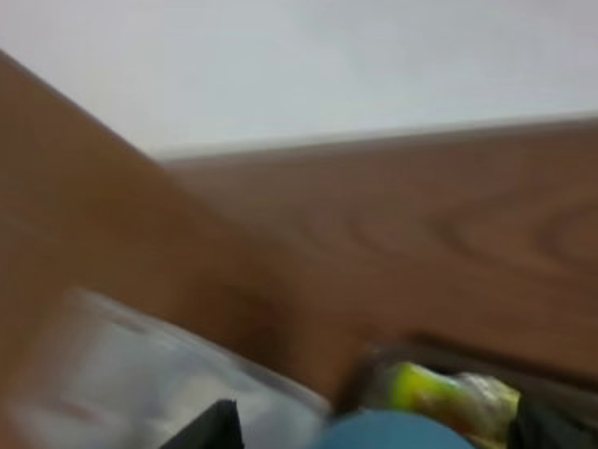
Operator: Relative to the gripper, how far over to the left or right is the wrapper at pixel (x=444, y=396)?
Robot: It's 49 millimetres to the right.
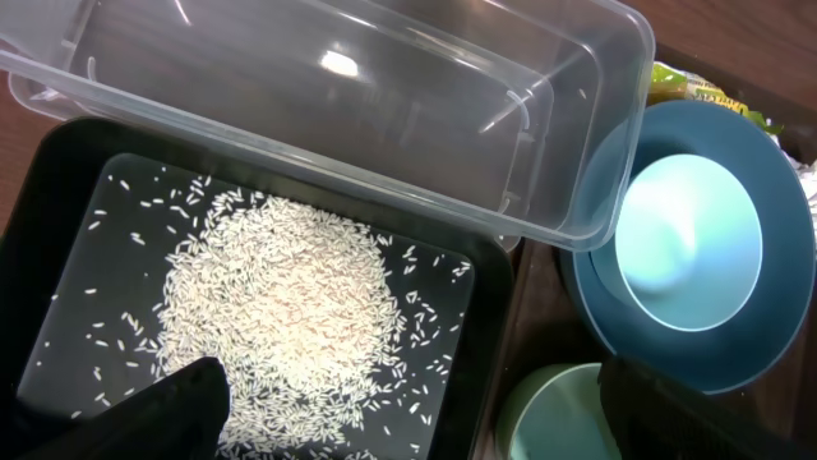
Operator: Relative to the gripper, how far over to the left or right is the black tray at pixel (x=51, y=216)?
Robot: It's 202 millimetres to the left.
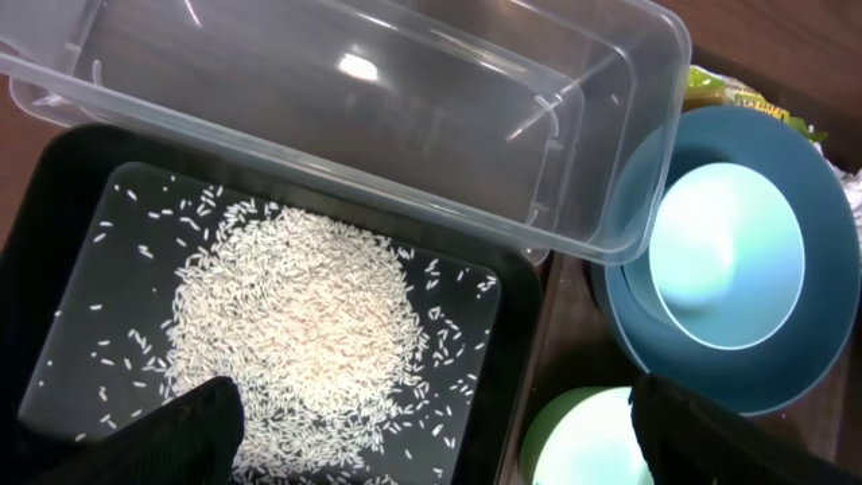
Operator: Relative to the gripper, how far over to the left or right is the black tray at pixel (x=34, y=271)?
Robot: It's 210 millimetres to the left.
